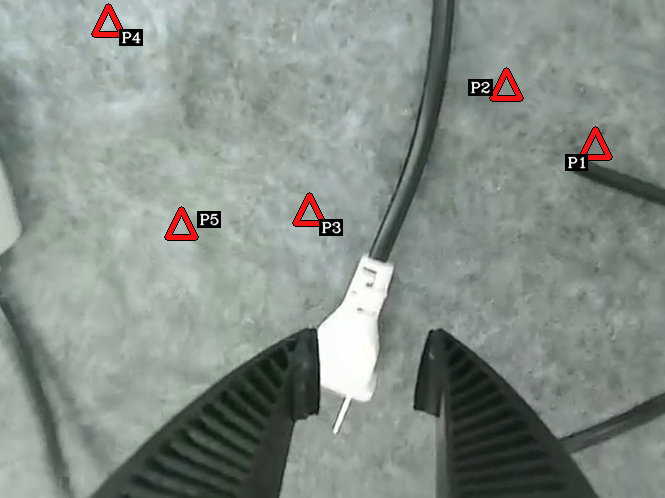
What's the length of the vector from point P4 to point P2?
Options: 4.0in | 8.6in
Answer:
4.0in
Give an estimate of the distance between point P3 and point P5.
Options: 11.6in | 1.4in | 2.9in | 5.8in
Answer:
1.4in
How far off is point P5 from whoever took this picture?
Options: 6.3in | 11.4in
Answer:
6.3in
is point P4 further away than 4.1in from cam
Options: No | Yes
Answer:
Yes
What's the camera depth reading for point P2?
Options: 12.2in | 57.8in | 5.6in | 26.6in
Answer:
5.6in
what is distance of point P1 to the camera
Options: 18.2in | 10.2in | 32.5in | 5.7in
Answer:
5.7in
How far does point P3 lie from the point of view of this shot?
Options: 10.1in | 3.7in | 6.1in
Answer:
6.1in
